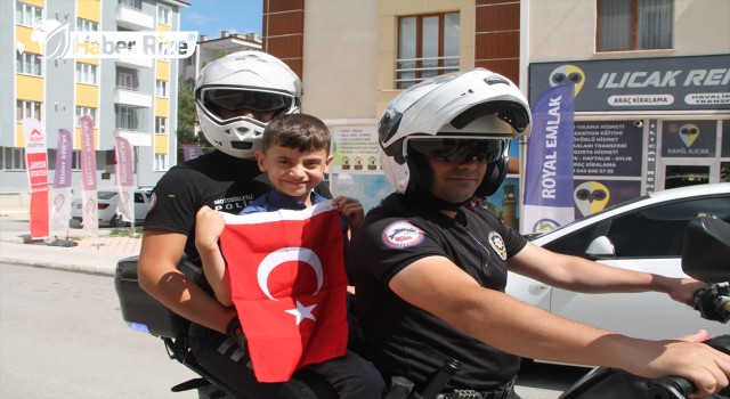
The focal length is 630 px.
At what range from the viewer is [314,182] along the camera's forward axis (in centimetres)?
233

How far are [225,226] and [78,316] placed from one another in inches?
272

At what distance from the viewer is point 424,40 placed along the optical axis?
1545cm

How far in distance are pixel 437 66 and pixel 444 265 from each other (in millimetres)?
14112

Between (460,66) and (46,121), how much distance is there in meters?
33.0

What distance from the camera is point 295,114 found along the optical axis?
236cm

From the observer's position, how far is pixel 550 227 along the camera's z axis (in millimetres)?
9547

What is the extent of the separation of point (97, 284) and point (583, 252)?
27.7 ft

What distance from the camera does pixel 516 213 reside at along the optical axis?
46.1 feet

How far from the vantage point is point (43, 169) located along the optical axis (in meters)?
15.5

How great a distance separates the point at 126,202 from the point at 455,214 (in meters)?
16.5

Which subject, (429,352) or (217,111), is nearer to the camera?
(429,352)

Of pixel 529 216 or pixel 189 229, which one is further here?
pixel 529 216

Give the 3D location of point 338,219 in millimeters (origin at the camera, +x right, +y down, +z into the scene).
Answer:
(-94, 70, 2221)

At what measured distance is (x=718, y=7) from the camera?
1230 centimetres

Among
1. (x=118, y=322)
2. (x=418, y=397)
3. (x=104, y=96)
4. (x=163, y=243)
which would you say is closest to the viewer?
(x=418, y=397)

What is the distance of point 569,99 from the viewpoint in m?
9.73

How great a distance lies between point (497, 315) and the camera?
157 cm

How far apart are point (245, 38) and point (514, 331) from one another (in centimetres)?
6583

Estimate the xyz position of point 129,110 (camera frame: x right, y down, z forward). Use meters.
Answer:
(-17.29, -6.57, 46.34)

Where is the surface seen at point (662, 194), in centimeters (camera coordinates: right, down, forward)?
(232, -4, 493)

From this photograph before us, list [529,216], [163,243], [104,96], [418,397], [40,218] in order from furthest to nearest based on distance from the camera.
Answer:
[104,96], [40,218], [529,216], [163,243], [418,397]

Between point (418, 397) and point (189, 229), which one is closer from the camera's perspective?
point (418, 397)
